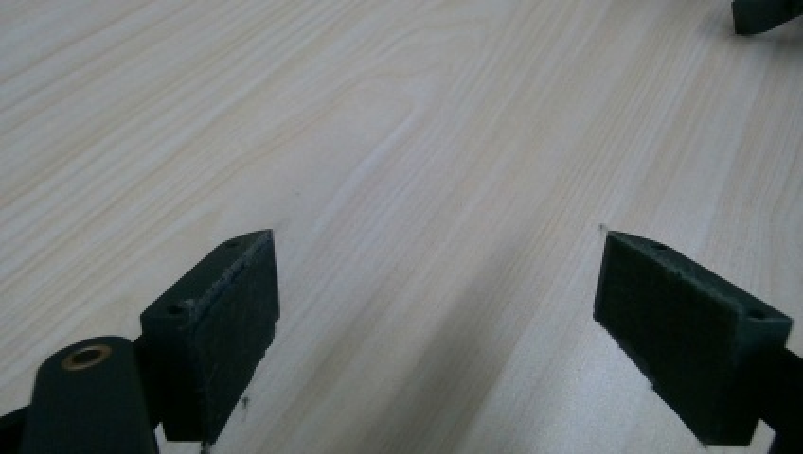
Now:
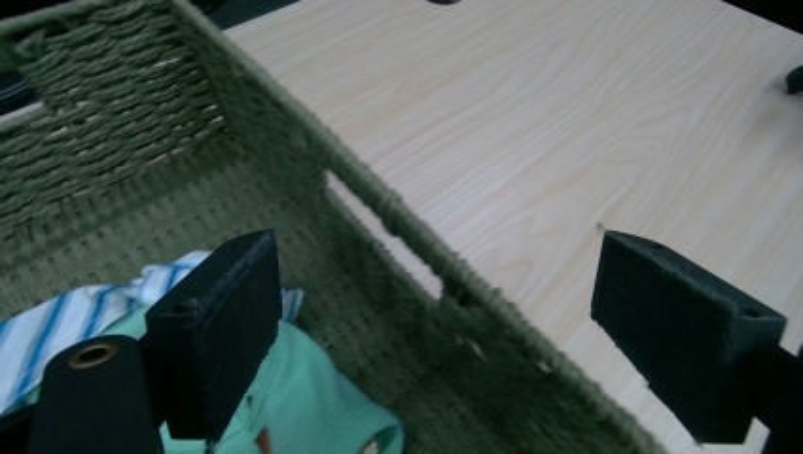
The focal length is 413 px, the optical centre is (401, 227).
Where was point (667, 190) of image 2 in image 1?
[485, 112]
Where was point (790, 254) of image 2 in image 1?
[685, 196]
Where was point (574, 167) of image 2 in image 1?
[319, 95]
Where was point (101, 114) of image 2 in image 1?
out of view
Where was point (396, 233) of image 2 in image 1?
out of view
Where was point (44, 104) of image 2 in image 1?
out of view
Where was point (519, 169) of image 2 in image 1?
[211, 115]
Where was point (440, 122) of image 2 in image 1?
[69, 44]
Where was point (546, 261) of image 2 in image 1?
hidden
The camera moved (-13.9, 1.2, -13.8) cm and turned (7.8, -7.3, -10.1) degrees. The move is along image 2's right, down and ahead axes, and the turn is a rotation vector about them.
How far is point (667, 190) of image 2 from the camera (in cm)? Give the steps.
In image 1: (485, 112)
Lens distortion: small
Corrected for the turn = (485, 112) rotated by (-7.8, 7.3, 10.1) degrees = (553, 189)
Shift in x = 553 - 667 = -114 px
Pixels from centre = 553 - 401 = 152 px
Depth = (focal length · move right - pixels from centre · move ahead) / shift = (413 · (-13.9) - 152 · (-13.8)) / (-114) = (-5740.7 - (-2097.6)) / (-114) = -3643.1 / (-114) = 32.0 cm
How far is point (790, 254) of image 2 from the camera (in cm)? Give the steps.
In image 1: (685, 196)
Lens distortion: small
Corrected for the turn = (685, 196) rotated by (-7.8, 7.3, 10.1) degrees = (769, 313)
Shift in y = 313 - 254 = 59 px
Pixels from centre = 313 - 227 = 86 px
Depth = (focal length · move down - pixels from centre · move ahead) / shift = (413 · 1.2 - 86 · (-13.8)) / 59 = (495.6 - (-1186.8)) / 59 = 1682.4 / 59 = 28.5 cm
